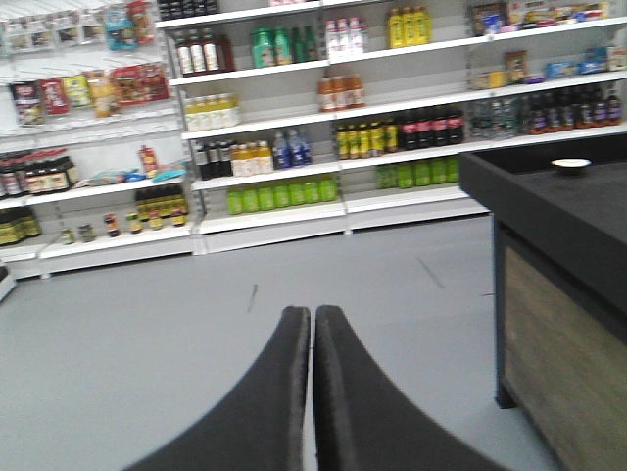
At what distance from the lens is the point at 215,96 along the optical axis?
274.8 cm

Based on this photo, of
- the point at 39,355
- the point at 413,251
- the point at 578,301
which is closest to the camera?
the point at 578,301

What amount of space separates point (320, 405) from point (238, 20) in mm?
2901

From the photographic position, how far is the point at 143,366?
184.8 centimetres

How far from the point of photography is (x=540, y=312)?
108.5 cm

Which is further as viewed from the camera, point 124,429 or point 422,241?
point 422,241

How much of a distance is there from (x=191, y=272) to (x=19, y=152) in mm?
1401

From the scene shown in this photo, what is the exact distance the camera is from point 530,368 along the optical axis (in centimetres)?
118.0

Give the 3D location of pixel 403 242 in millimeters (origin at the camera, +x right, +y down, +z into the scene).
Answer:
(507, 116, 2682)

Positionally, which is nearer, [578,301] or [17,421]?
[578,301]

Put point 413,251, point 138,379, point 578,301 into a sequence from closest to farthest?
1. point 578,301
2. point 138,379
3. point 413,251

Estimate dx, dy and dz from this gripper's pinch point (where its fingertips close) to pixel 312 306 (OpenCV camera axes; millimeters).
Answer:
(1, 342, 2003)

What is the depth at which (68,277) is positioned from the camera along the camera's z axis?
2836 millimetres

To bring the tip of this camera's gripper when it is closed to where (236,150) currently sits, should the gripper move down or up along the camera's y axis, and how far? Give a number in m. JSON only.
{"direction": "up", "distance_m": 0.447}

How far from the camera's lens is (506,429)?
1326mm

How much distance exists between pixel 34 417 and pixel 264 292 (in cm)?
102.3

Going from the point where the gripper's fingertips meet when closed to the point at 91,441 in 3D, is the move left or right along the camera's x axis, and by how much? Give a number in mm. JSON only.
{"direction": "left", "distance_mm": 671}

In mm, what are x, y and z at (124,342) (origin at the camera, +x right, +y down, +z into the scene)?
(-777, 503, 2033)

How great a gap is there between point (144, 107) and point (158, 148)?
264mm

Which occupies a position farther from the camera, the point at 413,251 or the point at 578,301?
the point at 413,251

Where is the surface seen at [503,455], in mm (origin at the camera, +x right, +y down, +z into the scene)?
(488, 596, 1247)

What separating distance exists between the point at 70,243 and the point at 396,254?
1945 millimetres

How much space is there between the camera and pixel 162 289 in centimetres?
250.4

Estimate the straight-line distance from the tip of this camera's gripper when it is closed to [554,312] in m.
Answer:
1.047

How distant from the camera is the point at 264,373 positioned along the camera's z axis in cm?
8.5

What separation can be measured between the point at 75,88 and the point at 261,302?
1.785m

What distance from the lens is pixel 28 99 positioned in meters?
2.887
